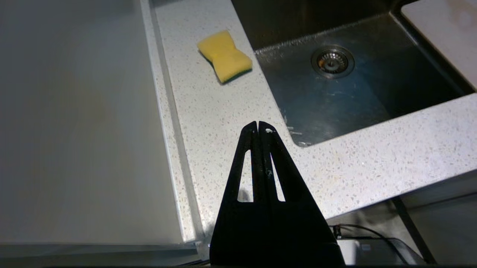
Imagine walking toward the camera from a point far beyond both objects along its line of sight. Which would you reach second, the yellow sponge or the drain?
the yellow sponge
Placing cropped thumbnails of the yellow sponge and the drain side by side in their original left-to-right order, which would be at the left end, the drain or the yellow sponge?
the yellow sponge
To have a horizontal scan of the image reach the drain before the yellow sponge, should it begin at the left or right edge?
right
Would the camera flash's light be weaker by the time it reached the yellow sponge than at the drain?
no
